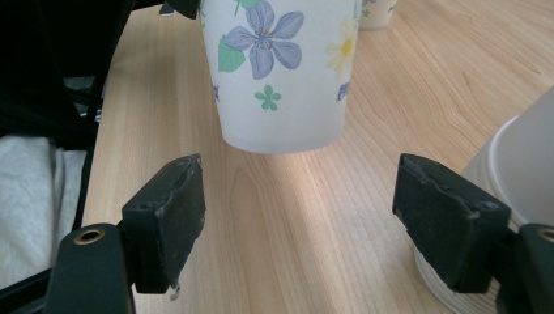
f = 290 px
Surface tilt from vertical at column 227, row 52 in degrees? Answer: roughly 20 degrees
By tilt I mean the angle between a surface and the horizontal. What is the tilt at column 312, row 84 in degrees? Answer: roughly 69 degrees
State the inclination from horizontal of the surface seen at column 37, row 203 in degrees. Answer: roughly 31 degrees
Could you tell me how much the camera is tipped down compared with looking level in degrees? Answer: roughly 55 degrees
